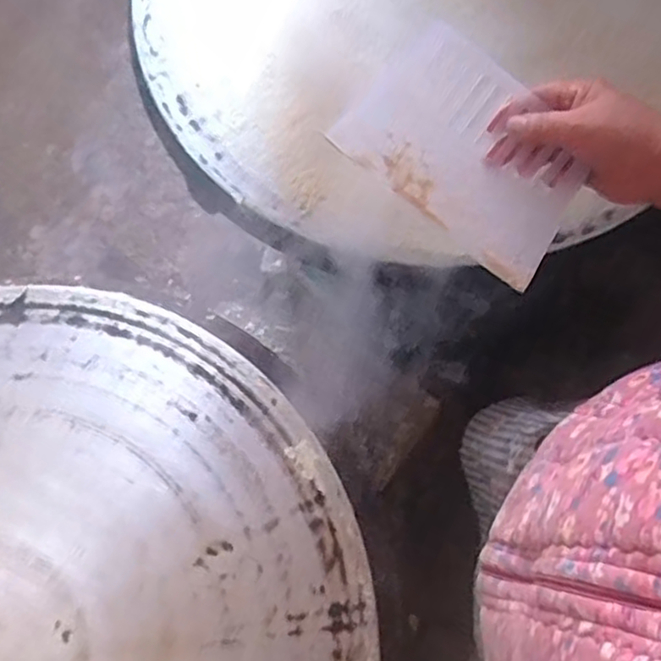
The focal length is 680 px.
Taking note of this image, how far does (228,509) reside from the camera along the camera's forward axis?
0.58 metres

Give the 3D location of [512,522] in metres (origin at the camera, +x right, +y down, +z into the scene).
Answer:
(0.112, 0.118, 0.411)

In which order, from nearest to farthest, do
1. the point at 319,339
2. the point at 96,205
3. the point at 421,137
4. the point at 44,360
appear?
the point at 421,137, the point at 44,360, the point at 319,339, the point at 96,205

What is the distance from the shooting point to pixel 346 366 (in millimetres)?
1176

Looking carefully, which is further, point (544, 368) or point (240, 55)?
point (544, 368)

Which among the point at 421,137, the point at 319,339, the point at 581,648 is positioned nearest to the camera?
the point at 581,648

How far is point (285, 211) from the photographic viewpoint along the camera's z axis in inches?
25.31

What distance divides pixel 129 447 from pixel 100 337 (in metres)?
0.11

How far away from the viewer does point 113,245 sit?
4.975ft

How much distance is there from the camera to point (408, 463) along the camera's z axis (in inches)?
47.33

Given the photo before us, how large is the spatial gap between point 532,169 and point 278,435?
12.10 inches

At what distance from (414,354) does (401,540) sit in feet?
1.12

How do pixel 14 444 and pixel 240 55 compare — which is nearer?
pixel 14 444

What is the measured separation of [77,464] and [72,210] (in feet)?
3.58

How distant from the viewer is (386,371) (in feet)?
3.82

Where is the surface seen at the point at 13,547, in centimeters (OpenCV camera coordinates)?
(-25.6, 17.6, 58.7)

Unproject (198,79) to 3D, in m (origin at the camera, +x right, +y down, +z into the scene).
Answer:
(-0.130, -0.251, 0.683)

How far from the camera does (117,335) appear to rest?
64.0cm

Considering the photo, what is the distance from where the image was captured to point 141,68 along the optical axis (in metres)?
0.70

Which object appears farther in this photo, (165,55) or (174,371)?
(165,55)

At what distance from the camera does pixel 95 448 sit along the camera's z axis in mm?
606

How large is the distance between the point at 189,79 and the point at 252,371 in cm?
30.3

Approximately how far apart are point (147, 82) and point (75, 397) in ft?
1.04
